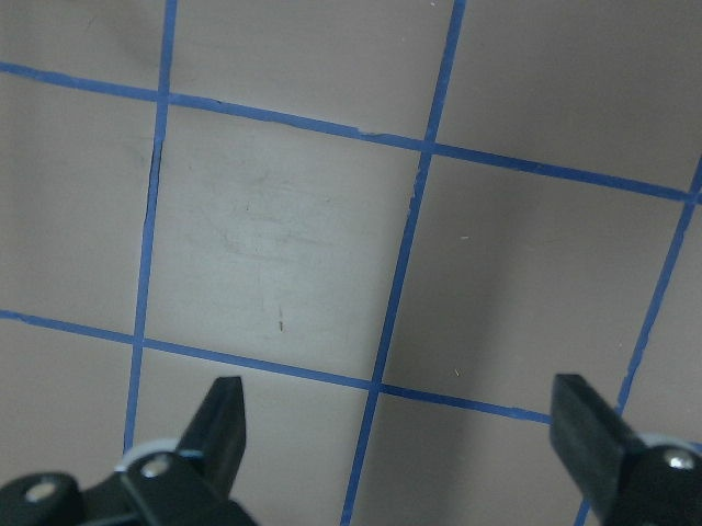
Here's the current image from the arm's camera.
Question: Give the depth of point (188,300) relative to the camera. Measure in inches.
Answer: 19.5 inches.

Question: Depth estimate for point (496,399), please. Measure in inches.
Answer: 19.9 inches.

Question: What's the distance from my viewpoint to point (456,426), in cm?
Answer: 51.5 centimeters.

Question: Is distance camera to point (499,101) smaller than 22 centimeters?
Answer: No.

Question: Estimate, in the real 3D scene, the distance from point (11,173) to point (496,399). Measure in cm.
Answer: 50.7 centimeters.

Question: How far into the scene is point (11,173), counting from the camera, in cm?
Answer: 47.2 centimeters.

